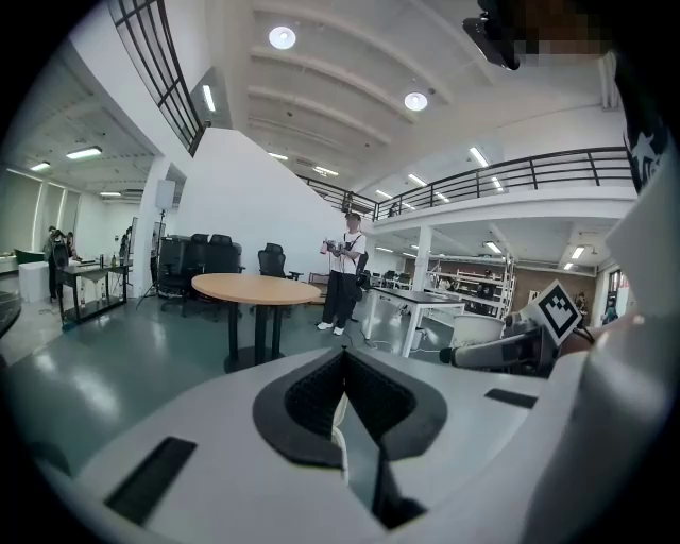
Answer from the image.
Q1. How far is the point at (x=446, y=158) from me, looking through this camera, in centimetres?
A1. 429.9 centimetres

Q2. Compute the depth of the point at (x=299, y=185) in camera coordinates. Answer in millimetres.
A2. 3195 millimetres

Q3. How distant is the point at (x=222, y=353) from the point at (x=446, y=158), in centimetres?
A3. 736.1 centimetres

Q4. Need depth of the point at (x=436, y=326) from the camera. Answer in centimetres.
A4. 289.3 centimetres

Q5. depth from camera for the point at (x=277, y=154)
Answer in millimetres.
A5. 6059 millimetres

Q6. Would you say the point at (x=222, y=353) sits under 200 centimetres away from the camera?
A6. Yes

